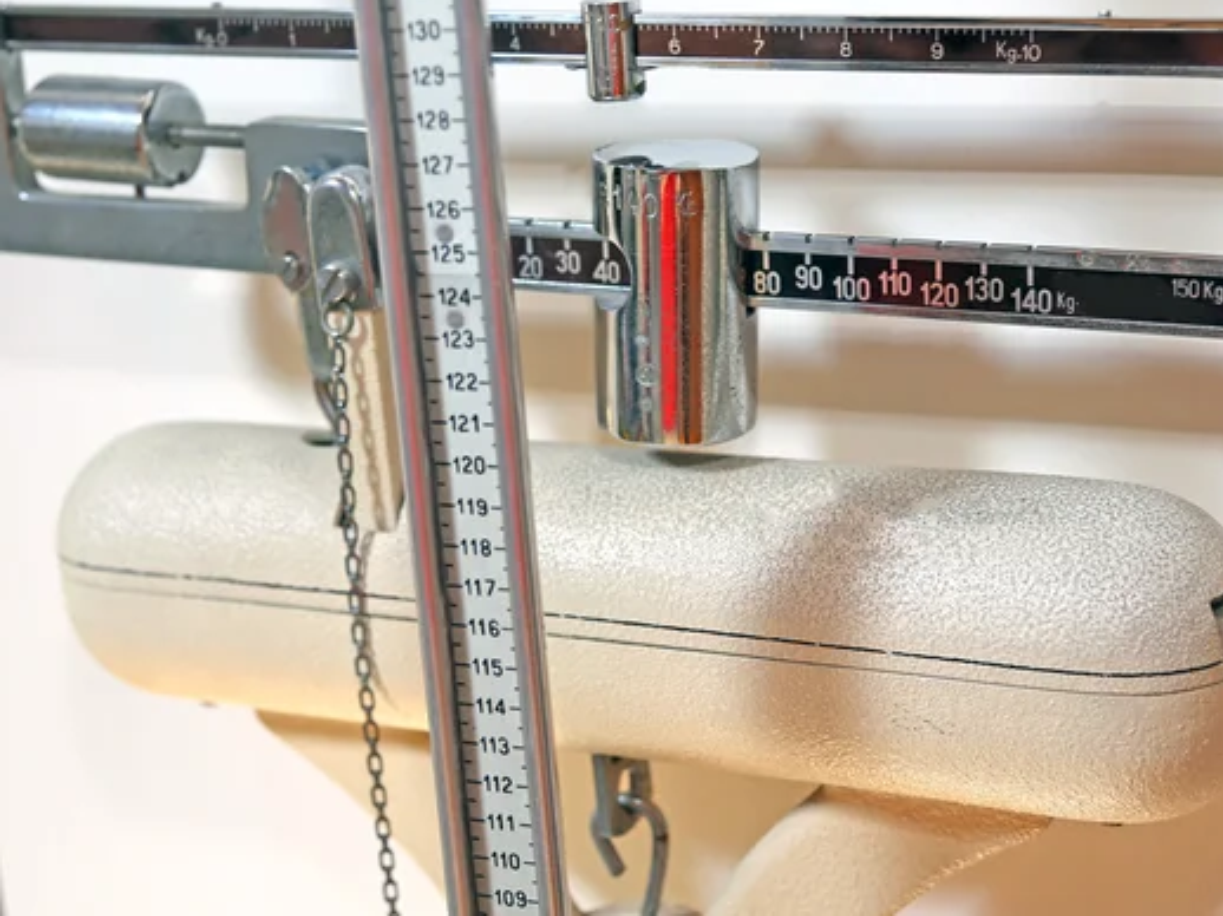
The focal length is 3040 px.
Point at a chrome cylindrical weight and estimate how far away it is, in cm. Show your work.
Position in the image: (678, 293)
Endpoints: (676, 140), (678, 445)
Size in the image = sqrt((678 - 676)**2 + (445 - 140)**2) = 305 px
Actual size ~ 7.9 cm
Distance = focal length * actual size / size in the image = 3040 * 7.9 / 305 = 78.7 cm
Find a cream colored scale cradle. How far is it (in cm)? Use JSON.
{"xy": [806, 607], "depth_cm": 78.4}
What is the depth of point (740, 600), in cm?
79.2
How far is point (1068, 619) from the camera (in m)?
0.758
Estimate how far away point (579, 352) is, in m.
0.907
